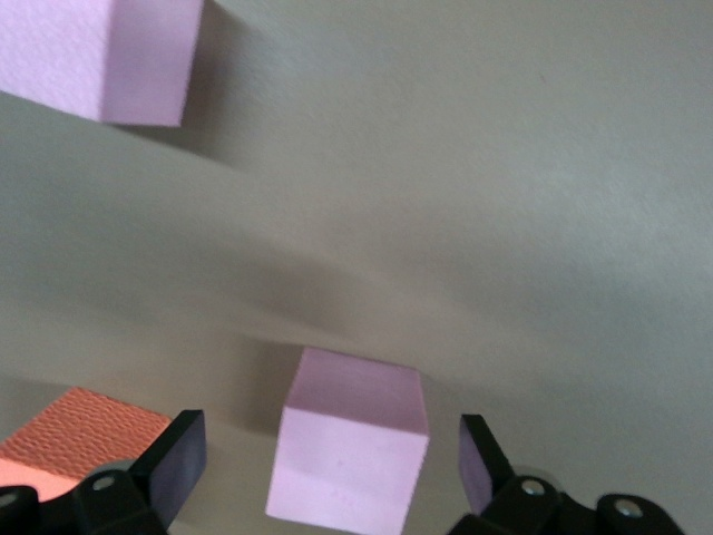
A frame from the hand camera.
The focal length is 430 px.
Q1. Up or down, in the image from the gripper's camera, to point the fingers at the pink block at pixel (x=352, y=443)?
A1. Down

